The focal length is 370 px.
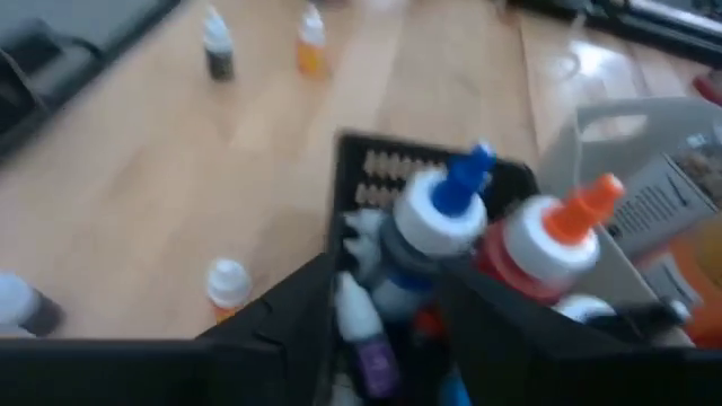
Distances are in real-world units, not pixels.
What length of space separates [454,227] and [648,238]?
6.81 inches

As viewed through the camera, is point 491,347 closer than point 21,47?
Yes

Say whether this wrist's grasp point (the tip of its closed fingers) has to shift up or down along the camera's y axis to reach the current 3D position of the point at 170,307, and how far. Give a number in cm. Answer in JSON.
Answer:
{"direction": "down", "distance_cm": 3.1}

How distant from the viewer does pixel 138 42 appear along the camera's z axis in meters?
0.28

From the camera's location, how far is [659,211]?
209 millimetres

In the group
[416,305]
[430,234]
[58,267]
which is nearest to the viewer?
[430,234]

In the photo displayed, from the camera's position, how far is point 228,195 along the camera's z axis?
0.22 meters

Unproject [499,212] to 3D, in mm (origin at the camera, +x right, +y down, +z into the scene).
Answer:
(86, 4, 223)

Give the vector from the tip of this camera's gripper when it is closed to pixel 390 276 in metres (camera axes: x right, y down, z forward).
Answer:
(0.002, 0.008, 0.030)

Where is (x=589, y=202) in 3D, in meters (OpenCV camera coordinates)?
(0.073, -0.001, 0.115)

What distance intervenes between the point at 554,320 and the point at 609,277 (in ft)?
0.50

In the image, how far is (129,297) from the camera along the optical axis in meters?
0.18

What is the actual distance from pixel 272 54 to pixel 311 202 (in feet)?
0.51

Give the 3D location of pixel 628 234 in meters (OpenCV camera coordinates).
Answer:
(0.171, 0.018, 0.228)

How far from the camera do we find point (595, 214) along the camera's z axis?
11.5 cm

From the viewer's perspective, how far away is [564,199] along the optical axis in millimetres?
200

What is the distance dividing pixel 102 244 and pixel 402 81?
0.835 feet

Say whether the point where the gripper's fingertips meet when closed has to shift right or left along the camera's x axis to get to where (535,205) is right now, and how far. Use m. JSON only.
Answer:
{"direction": "right", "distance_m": 0.053}

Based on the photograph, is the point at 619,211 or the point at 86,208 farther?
the point at 619,211

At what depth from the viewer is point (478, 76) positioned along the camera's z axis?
356 mm

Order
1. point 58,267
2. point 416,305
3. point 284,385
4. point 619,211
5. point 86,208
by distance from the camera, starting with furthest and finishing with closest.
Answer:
point 619,211, point 86,208, point 58,267, point 416,305, point 284,385

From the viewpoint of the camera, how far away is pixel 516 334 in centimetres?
6.3

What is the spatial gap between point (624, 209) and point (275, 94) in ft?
0.83

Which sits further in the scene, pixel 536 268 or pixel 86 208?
pixel 86 208

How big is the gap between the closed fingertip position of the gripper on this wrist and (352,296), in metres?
0.04

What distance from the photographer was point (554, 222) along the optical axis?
12.3 cm

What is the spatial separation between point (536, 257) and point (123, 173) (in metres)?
0.22
